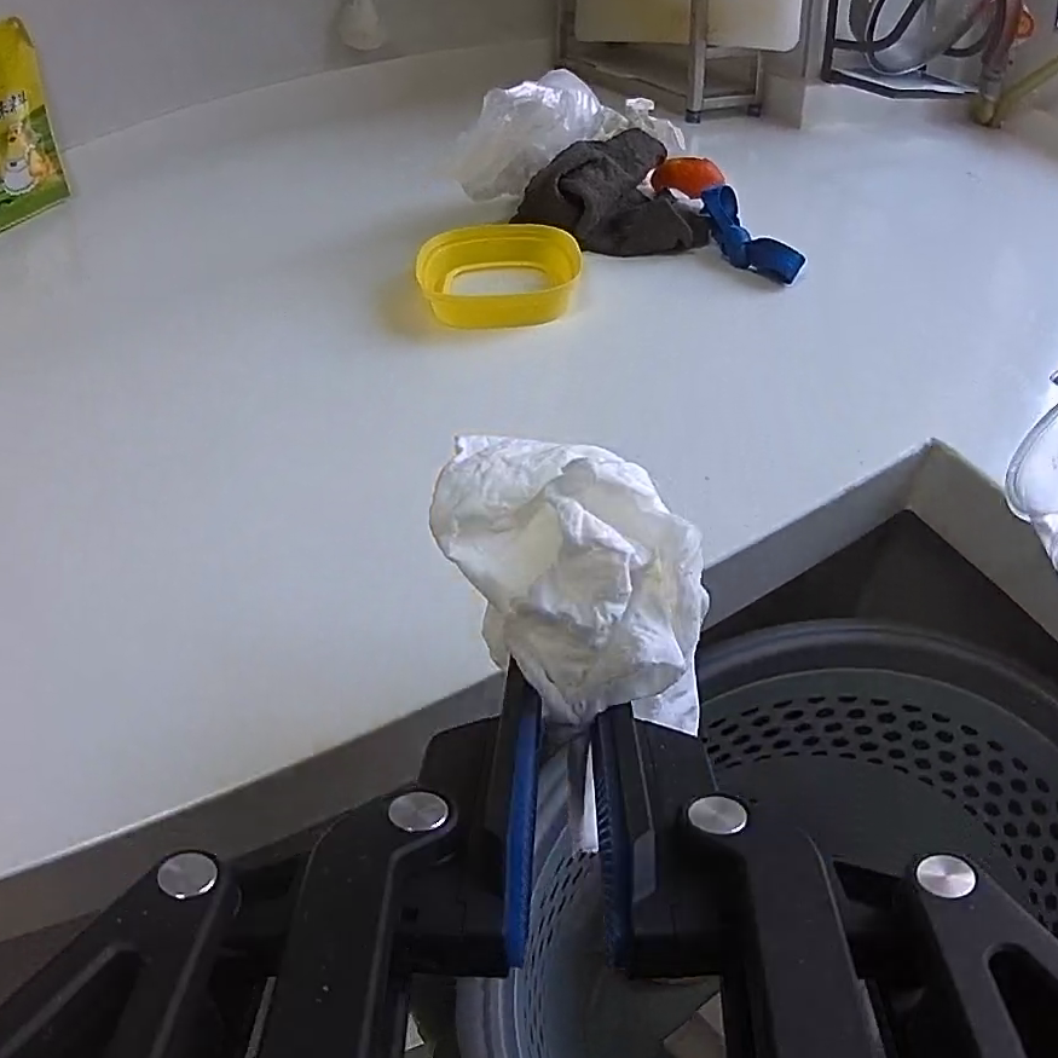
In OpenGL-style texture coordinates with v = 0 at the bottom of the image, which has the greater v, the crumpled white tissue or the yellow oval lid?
the yellow oval lid
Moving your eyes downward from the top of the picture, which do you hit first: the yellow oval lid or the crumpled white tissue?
the yellow oval lid
